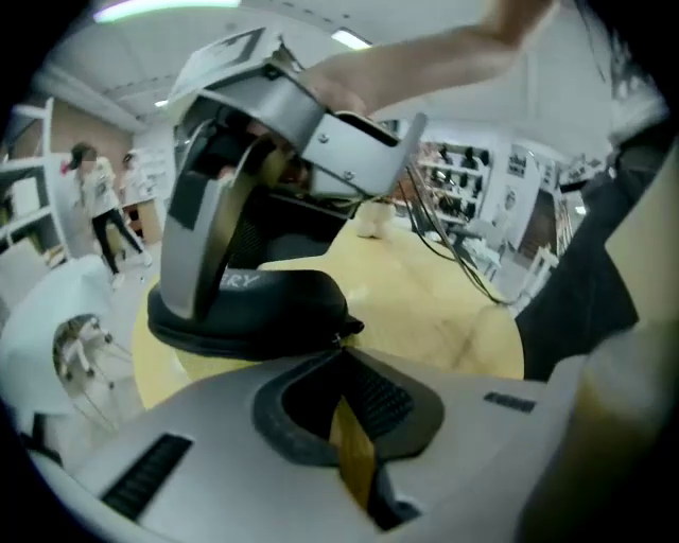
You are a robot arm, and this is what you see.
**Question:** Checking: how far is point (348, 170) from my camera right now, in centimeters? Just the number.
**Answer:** 9.1

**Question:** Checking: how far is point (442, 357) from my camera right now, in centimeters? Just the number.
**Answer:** 12.1

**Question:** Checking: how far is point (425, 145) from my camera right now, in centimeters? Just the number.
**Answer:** 217.1

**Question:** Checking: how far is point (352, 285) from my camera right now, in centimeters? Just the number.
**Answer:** 19.9

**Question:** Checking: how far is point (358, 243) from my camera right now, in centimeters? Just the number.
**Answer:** 32.1

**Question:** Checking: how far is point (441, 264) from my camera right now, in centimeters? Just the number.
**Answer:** 28.8

